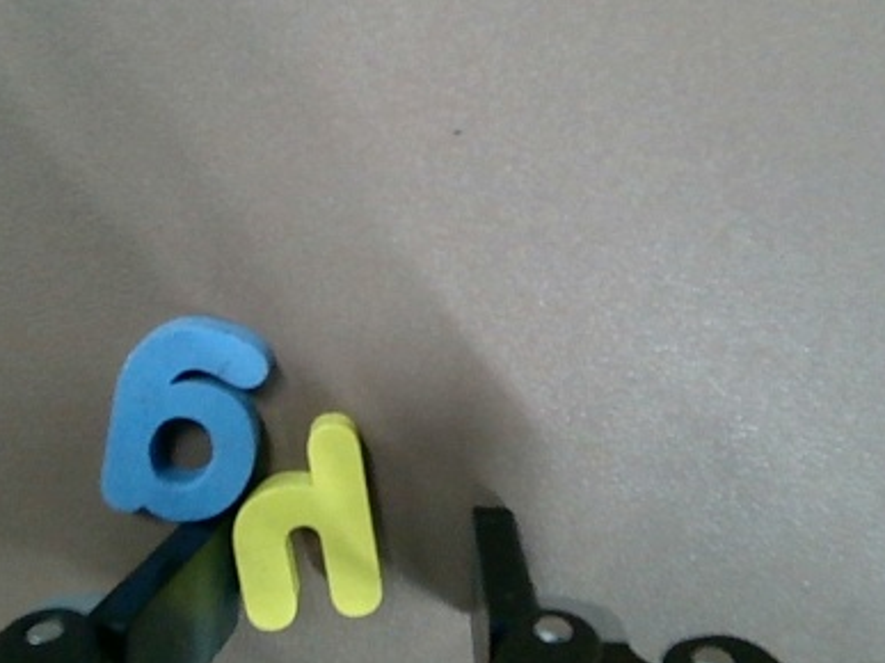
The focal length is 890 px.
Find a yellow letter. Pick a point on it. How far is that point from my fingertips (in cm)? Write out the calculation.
Where the fingertips would meet: pixel (344, 578), depth ≈ 16.4 cm
Yellow letter: pixel (325, 497), depth ≈ 14.0 cm
Ahead = object depth − fingertip depth = 14.0 − 16.4 = -2.4 cm
Right of the fingertips ≈ -0.1 cm
Down from the fingertips ≈ -2.2 cm
Straight-line distance = √(ahead² + right² + down²) = √((-2.4)² + (-0.1)² + (-2.2)²) = 3.3 cm
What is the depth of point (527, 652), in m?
0.11
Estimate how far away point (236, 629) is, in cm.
15.2
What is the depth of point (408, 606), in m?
0.15
